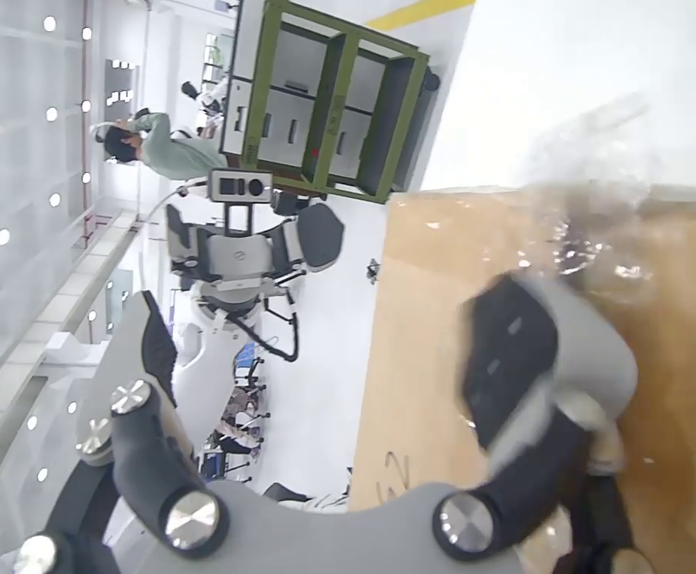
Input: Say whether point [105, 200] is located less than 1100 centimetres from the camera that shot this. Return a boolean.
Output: true
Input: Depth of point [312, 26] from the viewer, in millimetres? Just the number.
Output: 1429
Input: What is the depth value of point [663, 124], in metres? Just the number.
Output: 0.21
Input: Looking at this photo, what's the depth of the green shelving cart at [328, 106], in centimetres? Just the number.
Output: 149
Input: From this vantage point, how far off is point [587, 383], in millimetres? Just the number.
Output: 74
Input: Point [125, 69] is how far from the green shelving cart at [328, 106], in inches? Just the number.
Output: 238
